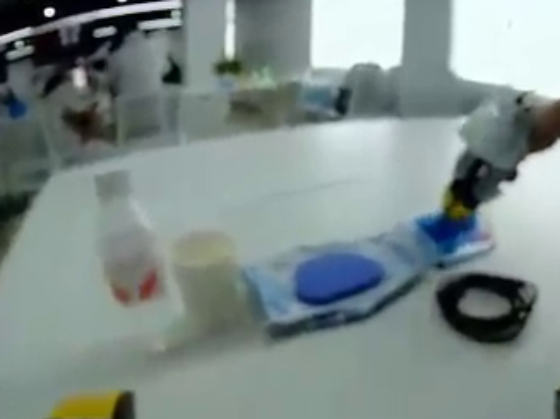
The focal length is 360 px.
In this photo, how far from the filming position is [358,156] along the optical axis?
0.92 meters

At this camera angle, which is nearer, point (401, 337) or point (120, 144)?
point (401, 337)

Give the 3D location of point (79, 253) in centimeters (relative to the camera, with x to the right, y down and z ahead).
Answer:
(-32.0, 6.1, 51.0)

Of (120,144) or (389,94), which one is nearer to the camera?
(120,144)

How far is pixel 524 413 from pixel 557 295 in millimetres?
206

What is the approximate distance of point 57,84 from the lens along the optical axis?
2.37 metres

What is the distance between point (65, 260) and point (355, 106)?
7.754ft

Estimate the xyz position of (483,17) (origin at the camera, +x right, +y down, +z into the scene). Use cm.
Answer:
(154.1, -160.4, 229.2)

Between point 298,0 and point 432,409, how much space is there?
17.315 ft

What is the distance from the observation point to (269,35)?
5.29m

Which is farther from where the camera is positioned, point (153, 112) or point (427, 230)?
point (153, 112)

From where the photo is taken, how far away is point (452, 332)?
0.32 m

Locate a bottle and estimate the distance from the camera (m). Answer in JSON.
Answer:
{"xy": [127, 240], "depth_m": 0.280}

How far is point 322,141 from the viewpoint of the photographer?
1.07 metres

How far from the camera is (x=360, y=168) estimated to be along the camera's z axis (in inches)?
32.42

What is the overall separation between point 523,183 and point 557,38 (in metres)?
2.06

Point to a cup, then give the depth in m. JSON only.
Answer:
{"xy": [206, 277], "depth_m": 0.320}

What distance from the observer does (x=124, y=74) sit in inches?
93.79

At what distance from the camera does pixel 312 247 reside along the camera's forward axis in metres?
0.46
